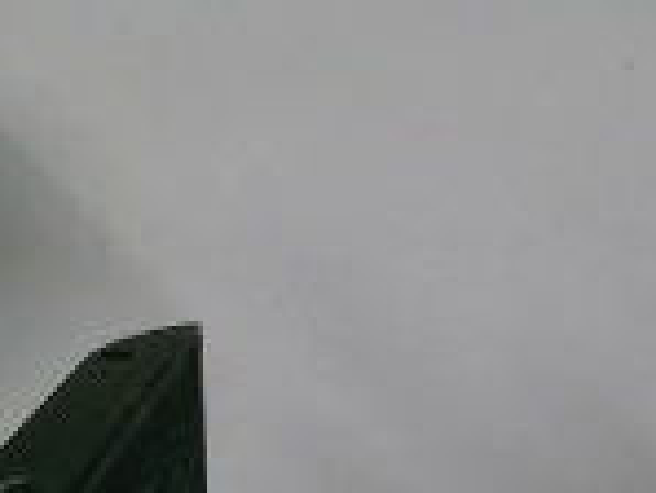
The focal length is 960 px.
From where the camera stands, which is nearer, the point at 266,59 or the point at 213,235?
the point at 213,235

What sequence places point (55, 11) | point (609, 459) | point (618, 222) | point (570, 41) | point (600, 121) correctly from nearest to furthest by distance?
point (609, 459)
point (618, 222)
point (600, 121)
point (570, 41)
point (55, 11)

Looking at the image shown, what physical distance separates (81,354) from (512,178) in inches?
4.32

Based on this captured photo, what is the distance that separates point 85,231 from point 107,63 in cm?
6.1

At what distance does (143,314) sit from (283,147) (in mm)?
58

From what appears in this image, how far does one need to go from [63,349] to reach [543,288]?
109 millimetres

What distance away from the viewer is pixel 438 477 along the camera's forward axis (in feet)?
0.616

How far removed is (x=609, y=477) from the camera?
0.183 metres

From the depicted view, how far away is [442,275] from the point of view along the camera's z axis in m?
0.219

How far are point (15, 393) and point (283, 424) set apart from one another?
61 mm

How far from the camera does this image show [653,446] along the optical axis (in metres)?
0.185

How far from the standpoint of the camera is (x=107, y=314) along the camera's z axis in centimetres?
22.4

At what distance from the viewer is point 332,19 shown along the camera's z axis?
0.918 feet

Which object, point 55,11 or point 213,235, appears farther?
point 55,11

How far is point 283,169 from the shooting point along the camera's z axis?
0.245m

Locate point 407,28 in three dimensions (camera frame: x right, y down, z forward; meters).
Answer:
(0.023, -0.061, 0.273)

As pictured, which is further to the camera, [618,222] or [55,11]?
[55,11]

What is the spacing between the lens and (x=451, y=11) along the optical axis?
0.277m

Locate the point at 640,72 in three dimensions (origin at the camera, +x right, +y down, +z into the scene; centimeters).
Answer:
(8.3, -4.6, 25.2)

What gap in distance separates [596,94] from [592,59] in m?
0.013

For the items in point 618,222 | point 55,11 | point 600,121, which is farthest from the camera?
point 55,11

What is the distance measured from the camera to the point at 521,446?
7.47 inches

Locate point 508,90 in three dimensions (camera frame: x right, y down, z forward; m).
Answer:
(0.048, -0.041, 0.254)
